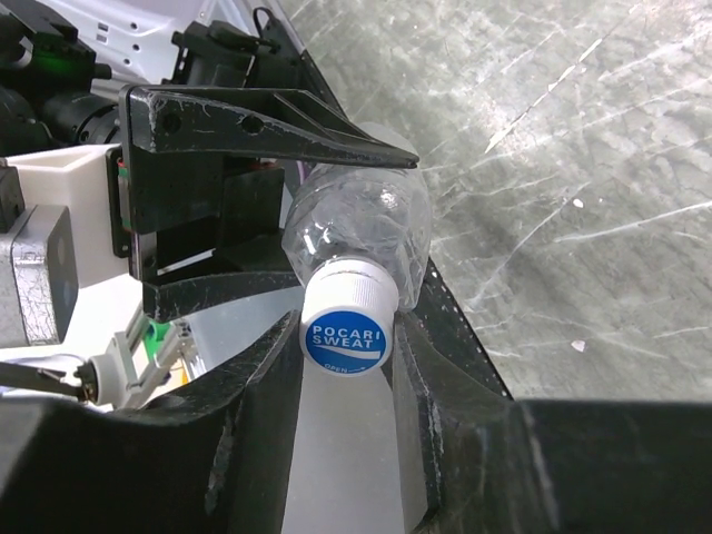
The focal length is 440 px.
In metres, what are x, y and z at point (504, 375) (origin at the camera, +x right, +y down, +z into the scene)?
(0.119, 0.094, 0.370)

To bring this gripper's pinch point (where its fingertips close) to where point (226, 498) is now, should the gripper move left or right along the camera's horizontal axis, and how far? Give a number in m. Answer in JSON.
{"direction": "left", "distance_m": 0.017}

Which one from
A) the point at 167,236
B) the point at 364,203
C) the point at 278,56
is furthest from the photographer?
the point at 278,56

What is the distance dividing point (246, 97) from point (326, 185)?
5.7 centimetres

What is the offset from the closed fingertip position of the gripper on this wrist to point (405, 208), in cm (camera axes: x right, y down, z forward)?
(2.3, -4.3, 4.0)

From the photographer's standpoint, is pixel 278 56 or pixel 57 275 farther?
pixel 278 56

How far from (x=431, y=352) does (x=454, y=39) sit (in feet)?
1.211

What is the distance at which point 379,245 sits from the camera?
0.169 metres

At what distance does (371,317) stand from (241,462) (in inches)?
2.52

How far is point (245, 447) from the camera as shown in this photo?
7.9 centimetres

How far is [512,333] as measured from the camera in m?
0.363

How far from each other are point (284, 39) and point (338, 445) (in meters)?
0.504

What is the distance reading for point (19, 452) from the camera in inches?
1.31

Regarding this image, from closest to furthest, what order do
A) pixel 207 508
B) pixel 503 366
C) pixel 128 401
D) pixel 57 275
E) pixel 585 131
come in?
1. pixel 207 508
2. pixel 57 275
3. pixel 585 131
4. pixel 503 366
5. pixel 128 401

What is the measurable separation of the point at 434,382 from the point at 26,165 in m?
0.166

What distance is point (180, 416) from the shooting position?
0.057m

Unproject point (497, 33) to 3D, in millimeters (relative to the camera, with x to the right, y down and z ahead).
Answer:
(111, -192, 360)

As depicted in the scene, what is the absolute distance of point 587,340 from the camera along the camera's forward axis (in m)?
0.322

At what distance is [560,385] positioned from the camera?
33.7 cm

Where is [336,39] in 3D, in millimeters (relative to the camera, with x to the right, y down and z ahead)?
(-32, -257, 495)

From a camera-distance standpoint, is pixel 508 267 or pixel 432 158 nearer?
pixel 508 267

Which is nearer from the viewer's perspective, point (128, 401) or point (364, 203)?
point (364, 203)

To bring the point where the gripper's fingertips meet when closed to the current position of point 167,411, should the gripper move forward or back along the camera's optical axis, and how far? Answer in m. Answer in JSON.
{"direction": "back", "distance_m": 0.084}

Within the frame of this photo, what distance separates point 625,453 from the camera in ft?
0.100

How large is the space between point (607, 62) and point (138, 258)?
325mm

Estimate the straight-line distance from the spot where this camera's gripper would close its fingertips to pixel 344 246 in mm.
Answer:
32

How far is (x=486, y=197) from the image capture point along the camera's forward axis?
37.4 cm
